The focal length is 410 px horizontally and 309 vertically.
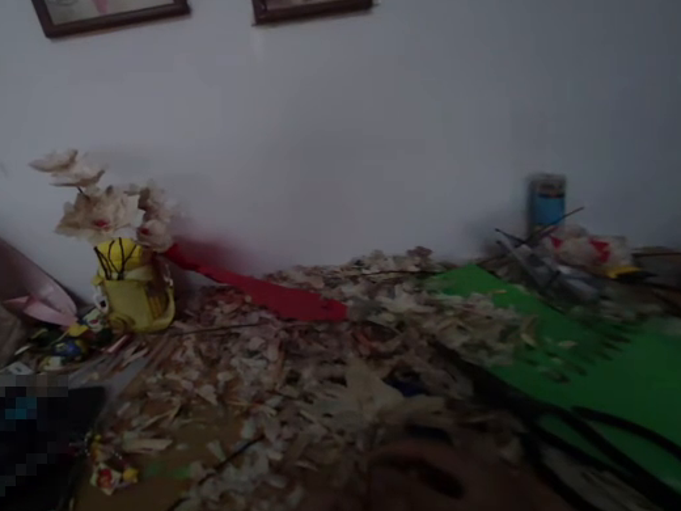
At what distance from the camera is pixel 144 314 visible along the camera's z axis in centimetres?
58.3

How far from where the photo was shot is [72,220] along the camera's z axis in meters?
0.322

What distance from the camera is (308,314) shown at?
61.0 centimetres

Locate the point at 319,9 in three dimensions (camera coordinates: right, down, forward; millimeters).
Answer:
(-17, -420, 476)

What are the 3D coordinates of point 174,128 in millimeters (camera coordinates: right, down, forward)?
(-236, -242, 533)

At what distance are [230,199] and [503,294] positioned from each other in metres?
0.412

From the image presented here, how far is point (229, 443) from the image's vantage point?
1.451ft

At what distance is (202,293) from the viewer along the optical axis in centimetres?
67.8

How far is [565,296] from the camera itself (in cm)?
68.4

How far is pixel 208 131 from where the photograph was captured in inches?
21.76

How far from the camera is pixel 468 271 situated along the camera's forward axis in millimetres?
692

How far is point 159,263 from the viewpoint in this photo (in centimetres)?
59.4

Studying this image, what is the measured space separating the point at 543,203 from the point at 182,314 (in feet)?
1.907

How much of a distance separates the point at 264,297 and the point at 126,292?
203 mm

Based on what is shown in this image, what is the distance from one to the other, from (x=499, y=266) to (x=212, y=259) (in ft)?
1.473

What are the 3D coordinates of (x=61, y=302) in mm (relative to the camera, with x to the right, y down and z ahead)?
(-465, 119, 631)
